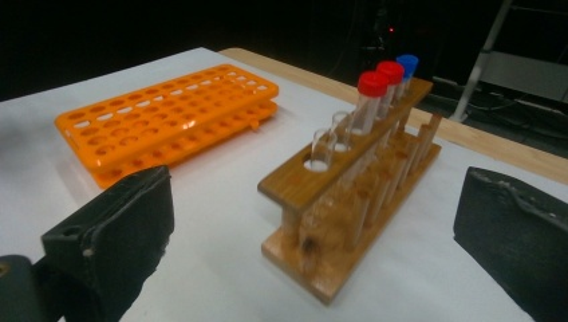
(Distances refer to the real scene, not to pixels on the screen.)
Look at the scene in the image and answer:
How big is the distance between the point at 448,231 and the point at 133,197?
27.5 centimetres

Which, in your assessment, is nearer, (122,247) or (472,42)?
(122,247)

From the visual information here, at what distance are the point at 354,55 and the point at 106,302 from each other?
1.699 metres

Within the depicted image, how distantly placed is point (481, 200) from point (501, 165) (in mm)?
331

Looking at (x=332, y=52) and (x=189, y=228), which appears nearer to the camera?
(x=189, y=228)

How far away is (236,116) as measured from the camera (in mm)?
381

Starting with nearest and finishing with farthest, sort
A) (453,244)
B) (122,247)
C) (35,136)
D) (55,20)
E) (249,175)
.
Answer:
1. (122,247)
2. (453,244)
3. (249,175)
4. (35,136)
5. (55,20)

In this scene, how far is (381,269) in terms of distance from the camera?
9.30 inches

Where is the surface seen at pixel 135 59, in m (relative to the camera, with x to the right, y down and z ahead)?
(-0.563, -0.384, 1.105)

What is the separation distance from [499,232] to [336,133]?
16.5 cm

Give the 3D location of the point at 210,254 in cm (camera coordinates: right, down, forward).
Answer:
(-6.1, 7.9, 24.6)

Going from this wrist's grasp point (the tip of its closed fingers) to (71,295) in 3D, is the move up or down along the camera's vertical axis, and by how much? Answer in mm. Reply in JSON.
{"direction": "down", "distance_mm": 21}

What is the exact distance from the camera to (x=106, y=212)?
6.3 centimetres

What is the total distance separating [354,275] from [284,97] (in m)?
0.313

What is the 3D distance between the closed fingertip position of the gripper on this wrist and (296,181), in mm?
80

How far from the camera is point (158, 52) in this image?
1190 millimetres

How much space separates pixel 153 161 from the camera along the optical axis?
0.307 metres

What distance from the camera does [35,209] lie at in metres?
0.283

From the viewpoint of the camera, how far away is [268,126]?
0.402 m

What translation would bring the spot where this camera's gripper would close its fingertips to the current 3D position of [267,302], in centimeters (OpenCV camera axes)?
(-2.1, 9.8, 10.2)

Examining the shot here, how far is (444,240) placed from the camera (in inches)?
10.10

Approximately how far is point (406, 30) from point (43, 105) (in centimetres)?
199.7

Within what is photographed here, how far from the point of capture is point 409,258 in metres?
0.243

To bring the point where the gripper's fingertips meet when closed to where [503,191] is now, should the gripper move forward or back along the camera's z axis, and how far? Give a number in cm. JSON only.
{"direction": "back", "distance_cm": 4.0}

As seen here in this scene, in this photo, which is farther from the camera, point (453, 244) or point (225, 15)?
point (225, 15)

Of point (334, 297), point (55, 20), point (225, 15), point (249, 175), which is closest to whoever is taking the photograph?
point (334, 297)

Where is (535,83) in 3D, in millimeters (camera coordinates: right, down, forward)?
(1155, -351, 1327)
